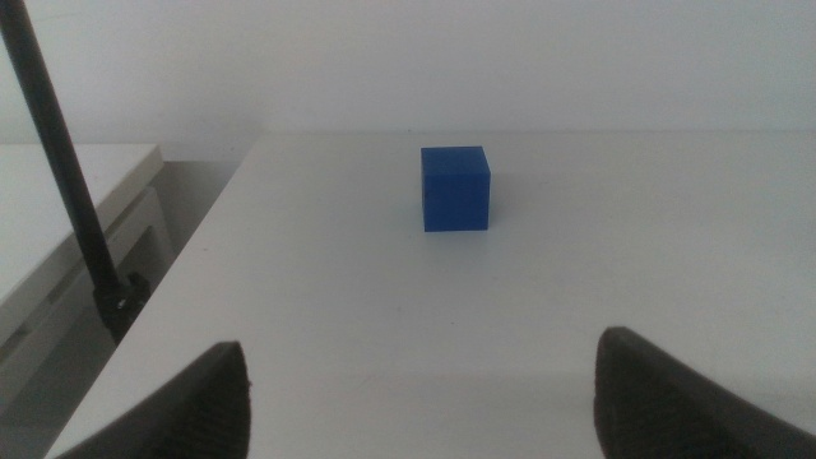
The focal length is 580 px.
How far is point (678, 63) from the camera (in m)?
0.575
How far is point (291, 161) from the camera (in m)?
0.591
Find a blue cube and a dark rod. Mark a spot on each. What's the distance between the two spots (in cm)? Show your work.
Blue cube: pixel (455, 188), depth ~ 43.1 cm
Dark rod: pixel (70, 191), depth ~ 43.6 cm
Gap in the image plane ~ 28.9 cm
Depth gap = 43.6 - 43.1 = 0.5 cm
Straight-line distance = sqrt(gap in the image plane**2 + depth gap**2) = sqrt(28.9**2 + 0.5**2) = 28.9 cm
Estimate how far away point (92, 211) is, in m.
0.451
